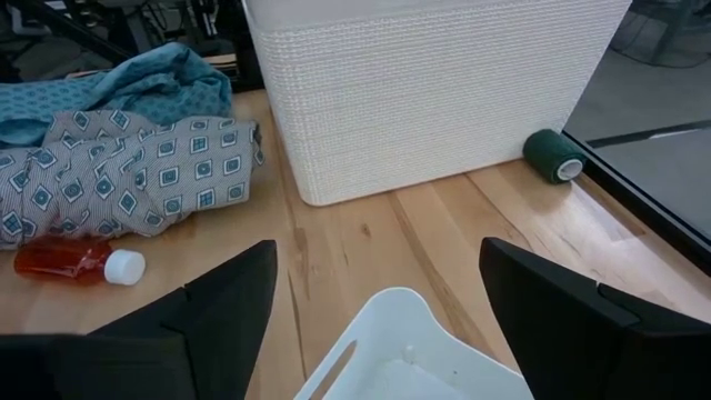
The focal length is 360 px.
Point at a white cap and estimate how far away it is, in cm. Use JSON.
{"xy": [124, 267], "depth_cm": 31.6}
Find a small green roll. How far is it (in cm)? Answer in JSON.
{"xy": [553, 156], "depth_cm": 40.4}
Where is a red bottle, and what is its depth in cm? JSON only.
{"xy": [56, 259], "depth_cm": 32.5}
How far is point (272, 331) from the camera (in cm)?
29.3
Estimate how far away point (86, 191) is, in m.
0.333
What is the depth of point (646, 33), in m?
3.067
